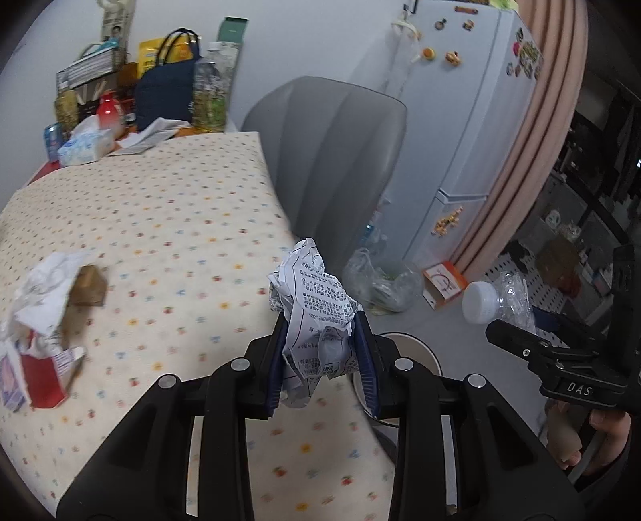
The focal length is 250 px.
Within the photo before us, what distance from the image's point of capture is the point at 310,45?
720 millimetres

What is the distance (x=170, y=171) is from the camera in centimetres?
34.0

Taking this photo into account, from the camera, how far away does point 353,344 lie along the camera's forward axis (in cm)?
10.8

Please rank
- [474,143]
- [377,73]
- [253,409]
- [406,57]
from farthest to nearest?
[377,73], [406,57], [474,143], [253,409]

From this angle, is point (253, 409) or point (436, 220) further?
point (436, 220)

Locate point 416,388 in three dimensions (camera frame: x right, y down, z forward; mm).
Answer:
(29, 39, 62)

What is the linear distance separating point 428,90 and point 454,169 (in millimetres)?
350

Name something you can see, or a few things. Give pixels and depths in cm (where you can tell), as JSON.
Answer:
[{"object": "table", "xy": [160, 208], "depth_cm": 27.3}, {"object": "grey chair", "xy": [337, 160], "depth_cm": 58.2}, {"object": "white cap", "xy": [479, 303], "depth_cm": 14.1}, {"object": "white fridge", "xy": [473, 120], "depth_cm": 65.4}, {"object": "red carton", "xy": [38, 377]}, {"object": "round white bin", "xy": [421, 353], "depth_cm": 56.9}]

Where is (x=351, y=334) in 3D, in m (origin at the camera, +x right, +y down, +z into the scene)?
(0.015, 0.036, 0.110)

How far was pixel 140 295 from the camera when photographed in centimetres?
18.5

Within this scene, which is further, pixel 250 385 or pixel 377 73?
pixel 377 73

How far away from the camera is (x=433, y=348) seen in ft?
3.379

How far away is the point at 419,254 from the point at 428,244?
0.066m

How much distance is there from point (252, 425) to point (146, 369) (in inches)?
3.67

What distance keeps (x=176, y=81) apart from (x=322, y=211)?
528 millimetres

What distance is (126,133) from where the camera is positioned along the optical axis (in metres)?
0.455

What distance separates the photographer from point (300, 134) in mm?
623

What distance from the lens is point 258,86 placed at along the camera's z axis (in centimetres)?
78.3
